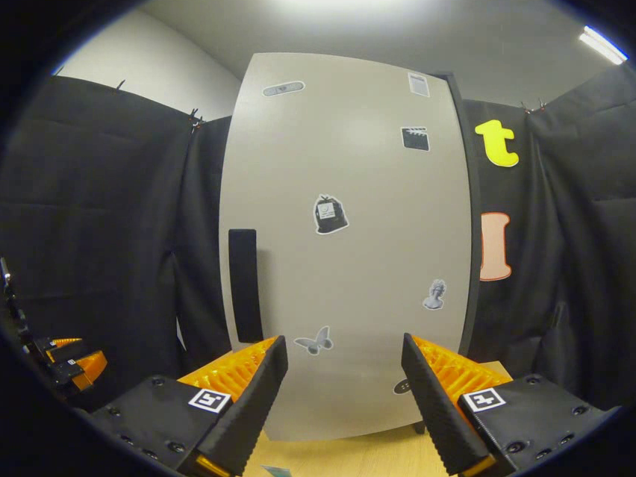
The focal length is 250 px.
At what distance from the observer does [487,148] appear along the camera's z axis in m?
0.78

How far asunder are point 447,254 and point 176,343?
130.0cm

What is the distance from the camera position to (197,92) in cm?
166.1

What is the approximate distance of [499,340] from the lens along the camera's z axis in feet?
2.27

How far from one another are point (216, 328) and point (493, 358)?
1.29 m

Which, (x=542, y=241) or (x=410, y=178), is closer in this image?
(x=410, y=178)

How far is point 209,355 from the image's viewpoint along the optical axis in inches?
41.51

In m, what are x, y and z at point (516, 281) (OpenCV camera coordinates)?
(0.792, 0.199, 0.703)

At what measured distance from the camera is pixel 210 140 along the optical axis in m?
1.04

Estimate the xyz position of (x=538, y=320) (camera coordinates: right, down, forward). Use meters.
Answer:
(0.874, 0.384, 0.592)

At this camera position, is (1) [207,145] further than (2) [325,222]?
Yes

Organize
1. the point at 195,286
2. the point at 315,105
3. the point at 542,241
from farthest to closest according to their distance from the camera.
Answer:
the point at 195,286 > the point at 542,241 > the point at 315,105

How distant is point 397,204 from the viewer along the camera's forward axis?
316 mm

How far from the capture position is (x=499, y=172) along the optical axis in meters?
0.75

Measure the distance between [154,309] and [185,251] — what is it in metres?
0.37

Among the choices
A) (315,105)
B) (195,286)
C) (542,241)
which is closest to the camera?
(315,105)

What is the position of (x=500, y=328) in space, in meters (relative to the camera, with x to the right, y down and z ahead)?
(0.737, 0.426, 0.702)

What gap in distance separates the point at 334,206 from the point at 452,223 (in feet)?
0.59

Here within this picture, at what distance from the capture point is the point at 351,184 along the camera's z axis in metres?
0.31

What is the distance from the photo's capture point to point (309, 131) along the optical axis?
0.31 meters

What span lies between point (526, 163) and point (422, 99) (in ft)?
2.78

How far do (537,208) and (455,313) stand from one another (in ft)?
2.70

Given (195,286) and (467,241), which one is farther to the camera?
(195,286)
